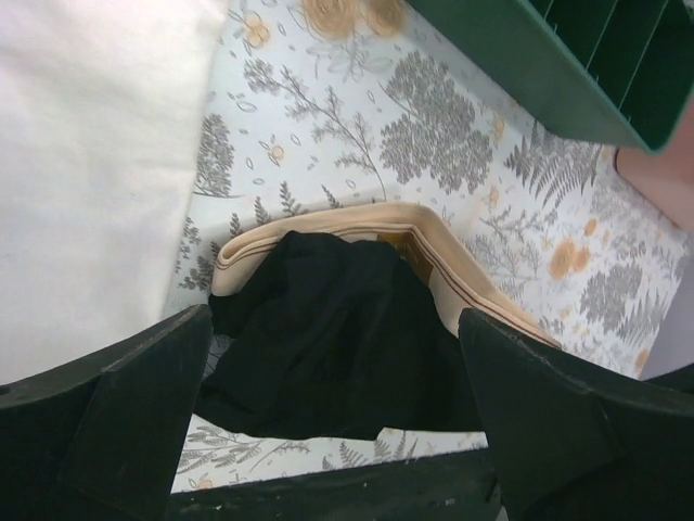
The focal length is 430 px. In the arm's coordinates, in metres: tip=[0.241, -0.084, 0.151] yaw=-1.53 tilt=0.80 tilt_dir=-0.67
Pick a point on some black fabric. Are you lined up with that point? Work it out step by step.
Black fabric: pixel (343, 352)
Going straight down, the gripper lands at: (222, 244)
Offset right in the image: about 0.065 m
Offset up in the image: about -0.076 m
Image right, in the arm's axes = (cos(yaw), sin(yaw)) = (cos(-1.53), sin(-1.53)) = (0.041, -0.999)
Image up, in the arm's axes = (-sin(yaw), cos(yaw)) = (0.999, 0.041)
Move = offset right * image right + offset up * image up = 0.065 * (0.041, -0.999) + (-0.076) * (0.999, 0.041) = (-0.073, -0.068) m
New position = tip + move = (0.241, -0.084) + (-0.073, -0.068) = (0.168, -0.152) m
Distance to move = sqrt((-0.073)^2 + (-0.068)^2) = 0.100 m
Lined up (within 0.02 m)? 0.100 >= 0.02, so no
